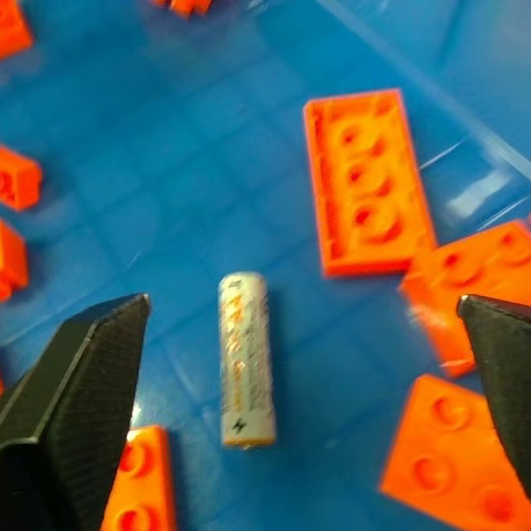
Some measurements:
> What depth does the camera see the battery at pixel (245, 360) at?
roughly 12.6cm
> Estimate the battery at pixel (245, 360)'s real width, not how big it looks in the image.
roughly 1.4cm
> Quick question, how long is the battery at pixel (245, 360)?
roughly 5.0cm
